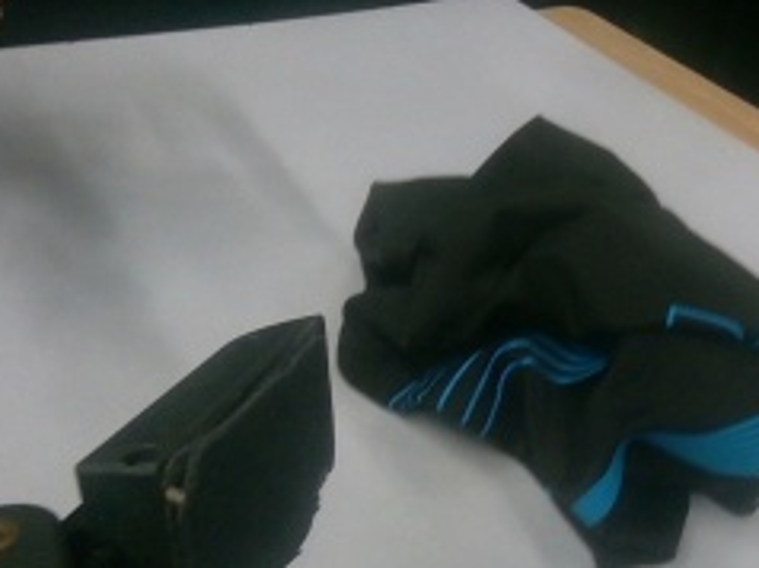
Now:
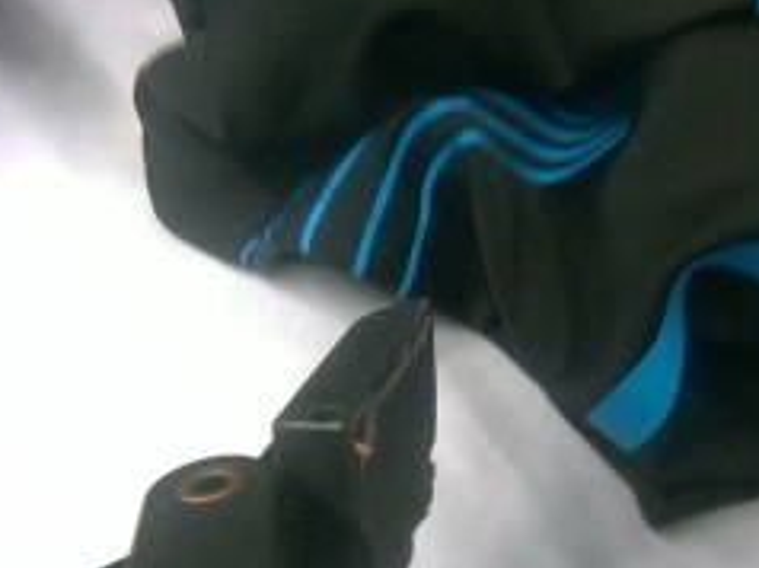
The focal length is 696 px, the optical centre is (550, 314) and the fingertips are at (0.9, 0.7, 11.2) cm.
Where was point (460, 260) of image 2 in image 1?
[514, 420]
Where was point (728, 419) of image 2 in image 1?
[644, 518]
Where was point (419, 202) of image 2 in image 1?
[496, 388]
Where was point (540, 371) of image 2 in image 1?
[548, 483]
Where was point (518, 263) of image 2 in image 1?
[545, 424]
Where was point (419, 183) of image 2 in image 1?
[497, 378]
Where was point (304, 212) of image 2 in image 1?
[441, 388]
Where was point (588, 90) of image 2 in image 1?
[588, 338]
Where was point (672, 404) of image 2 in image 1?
[612, 504]
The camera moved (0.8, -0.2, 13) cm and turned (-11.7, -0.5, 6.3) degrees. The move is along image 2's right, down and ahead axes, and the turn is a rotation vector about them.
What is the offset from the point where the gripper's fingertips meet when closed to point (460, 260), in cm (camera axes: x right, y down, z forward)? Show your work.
Match in image 1: (514, 420)
Lens distortion: small
Corrected for the turn = (514, 420) rotated by (11.7, 0.5, -6.3) degrees = (524, 280)
Disparity in x = 524 − 460 = 64 px
Pixels from centre = 524 − 550 = -26 px
Depth = (focal length × move right − pixels from centre × move ahead) / disparity = (696 × 0.8 − (-26) × 13) / 64 = (556.8 − (-338)) / 64 = 894.8 / 64 = 14.0 cm
Right of the camera = (x − centre x) × depth / focal length = (460 − 550) × 14.0 / 696 = -1.8 cm
Down from the camera = (y − centre y) × depth / focal length = (260 − 314) × 14.0 / 696 = -1.1 cm
From the fingertips = (right, down, depth) − fingertips = (-1.8, -1.1, 14.0) − (0.9, 0.7, 11.2) = (-2.7, -1.8, 2.8) cm
Would the fingertips close on that exact spot? no
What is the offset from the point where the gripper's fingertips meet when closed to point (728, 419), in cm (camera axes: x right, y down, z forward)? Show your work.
Match in image 1: (644, 518)
Lens distortion: small
Corrected for the turn = (644, 518) rotated by (11.7, 0.5, -6.3) degrees = (660, 360)
Disparity in x = 660 − 728 = -68 px
Pixels from centre = 660 − 550 = 110 px
Depth = (focal length × move right − pixels from centre × move ahead) / disparity = (696 × 0.8 − 110 × 13) / (-68) = (556.8 − 1430) / (-68) = -873.2 / (-68) = 12.8 cm
Right of the camera = (x − centre x) × depth / focal length = (728 − 550) × 12.8 / 696 = 3.3 cm
Down from the camera = (y − centre y) × depth / focal length = (419 − 314) × 12.8 / 696 = 1.9 cm
From the fingertips = (right, down, depth) − fingertips = (3.3, 1.9, 12.8) − (0.9, 0.7, 11.2) = (2.4, 1.2, 1.6) cm
Would the fingertips close on that exact spot? maybe
